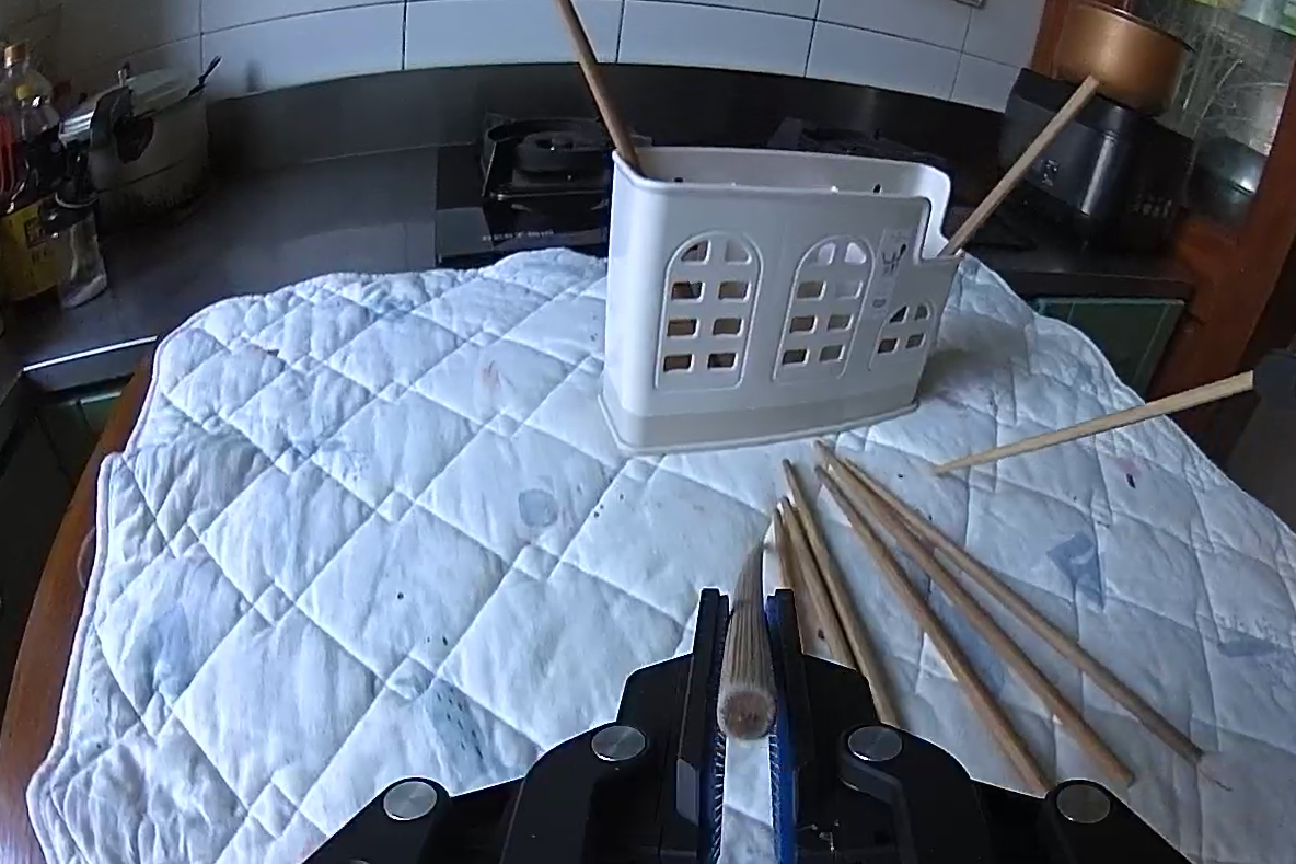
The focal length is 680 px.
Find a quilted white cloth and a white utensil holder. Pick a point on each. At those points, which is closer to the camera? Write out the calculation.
Quilted white cloth: at (380, 543), depth ≈ 26.9 cm
White utensil holder: at (775, 286), depth ≈ 31.1 cm
Depths: 26.9 < 31.1
Answer: quilted white cloth
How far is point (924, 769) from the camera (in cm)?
7.3
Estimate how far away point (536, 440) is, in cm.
34.0
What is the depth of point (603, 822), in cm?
6.8
